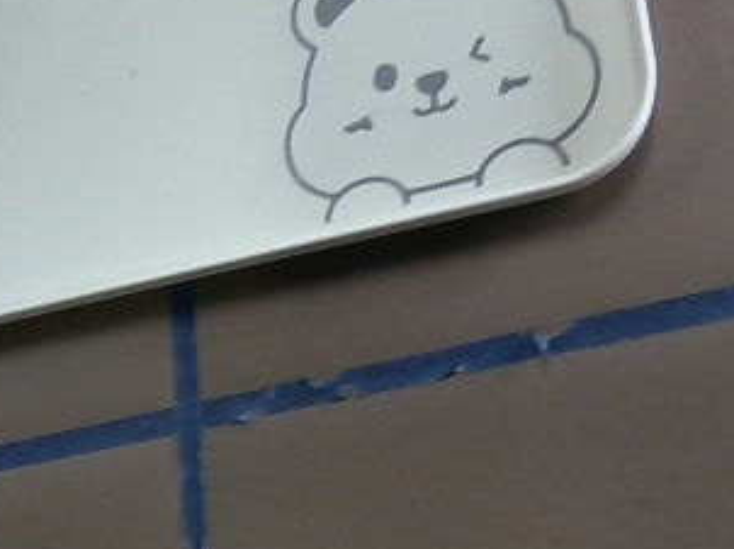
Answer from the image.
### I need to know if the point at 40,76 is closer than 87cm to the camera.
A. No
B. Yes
B

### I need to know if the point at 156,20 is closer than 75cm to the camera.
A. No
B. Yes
B

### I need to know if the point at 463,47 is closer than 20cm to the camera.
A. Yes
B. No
B

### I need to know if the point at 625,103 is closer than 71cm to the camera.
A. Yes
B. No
A

